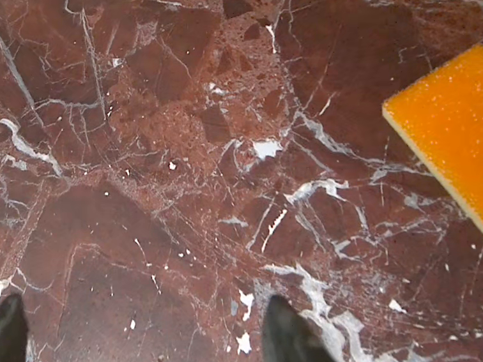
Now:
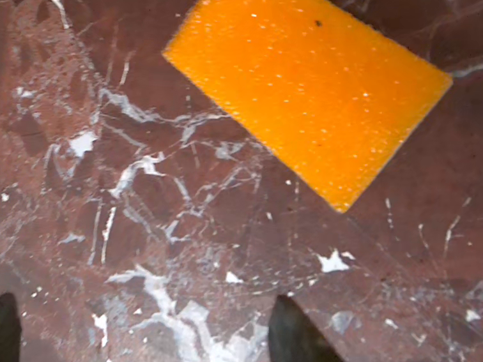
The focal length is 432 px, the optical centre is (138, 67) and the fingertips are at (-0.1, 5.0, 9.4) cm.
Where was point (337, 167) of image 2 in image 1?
out of view
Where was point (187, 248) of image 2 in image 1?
[354, 266]
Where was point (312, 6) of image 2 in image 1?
out of view
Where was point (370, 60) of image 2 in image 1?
out of view
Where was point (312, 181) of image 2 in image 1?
out of view
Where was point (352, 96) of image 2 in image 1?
out of view
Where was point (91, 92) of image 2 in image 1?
[286, 110]
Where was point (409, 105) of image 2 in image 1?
out of view
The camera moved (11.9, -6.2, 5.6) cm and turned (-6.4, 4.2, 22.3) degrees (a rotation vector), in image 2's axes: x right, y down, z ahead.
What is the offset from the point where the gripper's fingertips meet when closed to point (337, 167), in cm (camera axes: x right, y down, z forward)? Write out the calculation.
Match in image 1: out of view, so can't triangulate
Estimated depth: about 18.8 cm
Right of the camera: about 8.7 cm
Down from the camera: about 4.1 cm
From the fingertips = (right, down, depth) - fingertips = (8.7, 4.1, 18.8) - (-0.1, 5.0, 9.4) = (8.8, -0.9, 9.4) cm
Would the fingertips close on that exact spot? no
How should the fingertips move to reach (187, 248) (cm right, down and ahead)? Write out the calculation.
Match in image 1: (354, 266)
Lens distortion: small
Without the rotation = (354, 266) rotated by (6.4, -4.2, -22.3) degrees = (356, 122)
Shift in x = 356 - 187 = 169 px
Pixels from centre = 356 - 138 = 218 px
Depth = (focal length * move right - pixels from centre * move ahead) / shift = (432 * 11.9 - 218 * 5.6) / 169 = (5140.8 - 1220.8) / 169 = 3920 / 169 = 23.2 cm
Right of the camera: about 2.7 cm
Down from the camera: about 9.1 cm
From the fingertips = (right, down, depth) - fingertips = (2.7, 9.1, 23.2) - (-0.1, 5.0, 9.4) = (2.8, 4.1, 13.8) cm
Would the fingertips close on that exact spot? no
